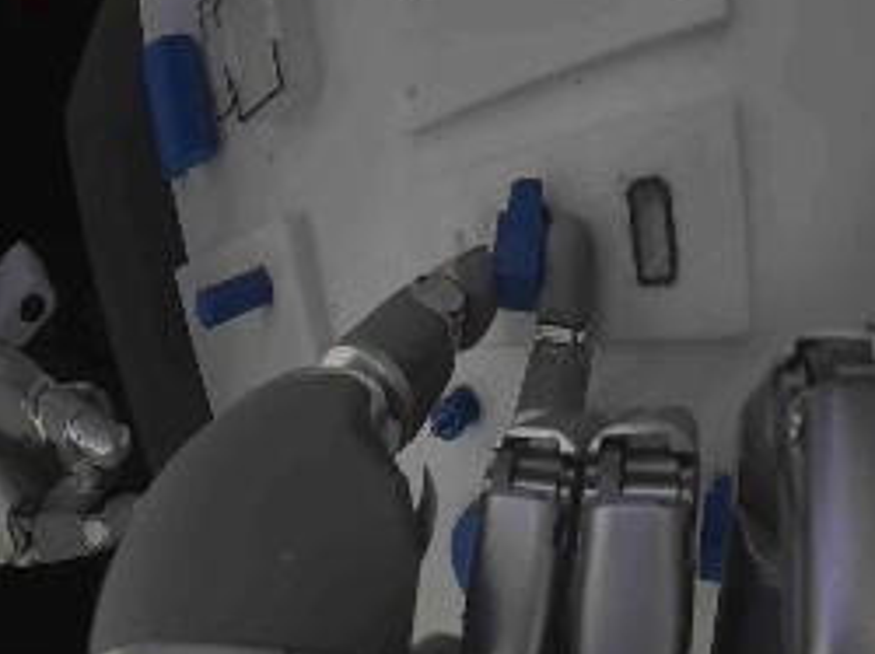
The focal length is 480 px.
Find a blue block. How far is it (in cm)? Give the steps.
Location: (180, 117)
Opposite edges: (165, 36), (191, 167)
Apparent span = sqrt((191 - 165)^2 + (167 - 36)^2) = 134 px
Actual span: about 5.8 cm
Depth = focal length * actual span / apparent span = 480 * 5.8 / 134 = 20.8 cm
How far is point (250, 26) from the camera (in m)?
0.17
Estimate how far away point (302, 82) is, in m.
0.17
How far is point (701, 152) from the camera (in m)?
0.10
